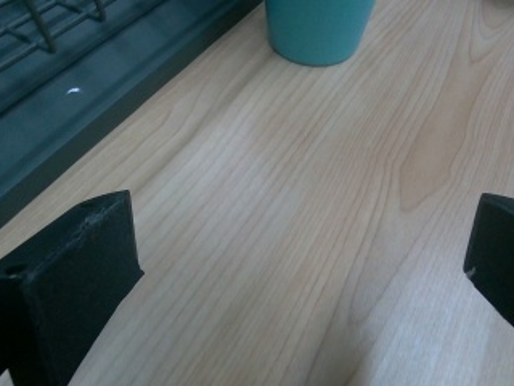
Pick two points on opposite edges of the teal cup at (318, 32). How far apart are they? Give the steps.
Physical span ≈ 5.5 cm
Edges: (269, 32), (362, 32)
Span in the image = 362 - 269 = 93 px
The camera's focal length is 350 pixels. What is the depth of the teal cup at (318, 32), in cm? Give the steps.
Distance from the camera = focal length × physical span / span in the image = 350 × 5.5 / 93 = 20.7 cm
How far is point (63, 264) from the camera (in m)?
0.062
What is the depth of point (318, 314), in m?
0.135
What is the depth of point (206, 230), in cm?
15.2
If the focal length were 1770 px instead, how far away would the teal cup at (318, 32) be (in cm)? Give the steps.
Distance from the camera = focal length × physical span / span in the image = 1770 × 5.5 / 93 = 104.7 cm
